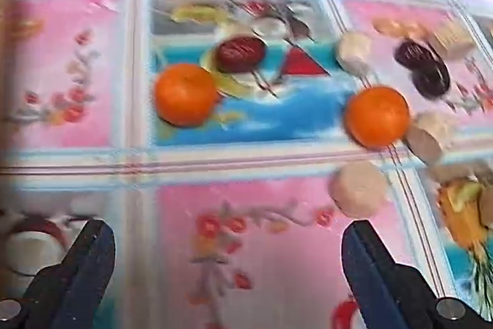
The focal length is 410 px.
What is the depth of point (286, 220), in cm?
19.2
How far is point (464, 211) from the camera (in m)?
0.207
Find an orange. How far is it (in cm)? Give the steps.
Pixel: (376, 115)
Edges: (363, 90), (390, 143)
Size in pixels = √((390 - 363)² + (143 - 90)²) = 59 px
Real size ≈ 3.2 cm
Distance = focal length × real size / size in pixels = 410 × 3.2 / 59 = 22.2 cm
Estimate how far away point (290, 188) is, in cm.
20.3
